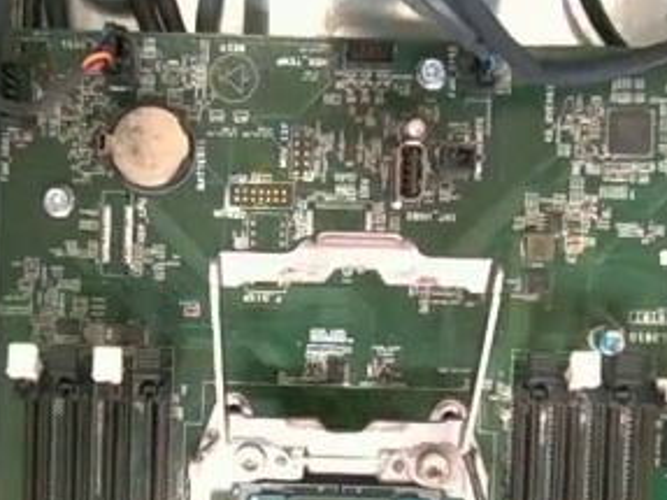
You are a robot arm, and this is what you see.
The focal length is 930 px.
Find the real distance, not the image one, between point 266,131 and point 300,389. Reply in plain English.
It comes to 0.067 meters.
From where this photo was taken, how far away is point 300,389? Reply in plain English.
Approximately 0.236 meters.
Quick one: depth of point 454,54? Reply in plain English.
Depth: 0.241 meters.
